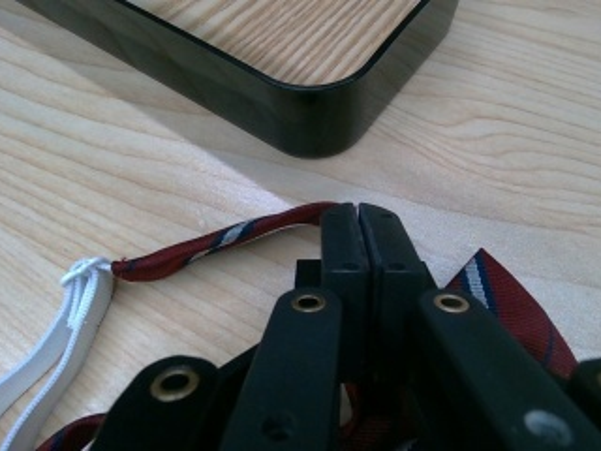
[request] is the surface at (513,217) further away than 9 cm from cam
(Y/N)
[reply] Y.
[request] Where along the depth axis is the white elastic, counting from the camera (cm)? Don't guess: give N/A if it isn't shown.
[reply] Around 10.8 cm.
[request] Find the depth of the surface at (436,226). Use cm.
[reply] Around 11.6 cm.
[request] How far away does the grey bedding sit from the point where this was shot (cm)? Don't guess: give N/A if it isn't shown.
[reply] N/A
